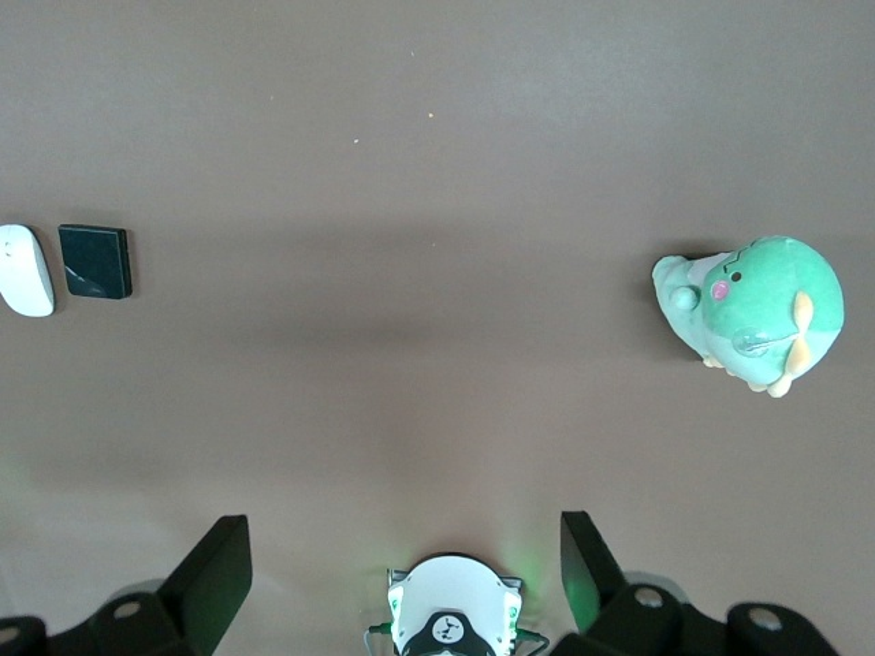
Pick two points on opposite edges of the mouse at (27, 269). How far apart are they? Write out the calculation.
Real size ≈ 11.2 cm
Endpoints: (27, 227), (27, 316)
Size in the image = 316 - 227 = 89 px
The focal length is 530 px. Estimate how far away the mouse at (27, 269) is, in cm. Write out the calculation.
Distance = focal length × real size / size in the image = 530 × 11.2 / 89 = 66.7 cm
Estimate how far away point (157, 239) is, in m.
0.616
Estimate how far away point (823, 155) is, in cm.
52.8
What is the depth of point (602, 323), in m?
0.604
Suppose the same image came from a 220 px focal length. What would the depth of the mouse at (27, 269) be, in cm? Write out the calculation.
Distance = focal length × real size / size in the image = 220 × 11.2 / 89 = 27.7 cm
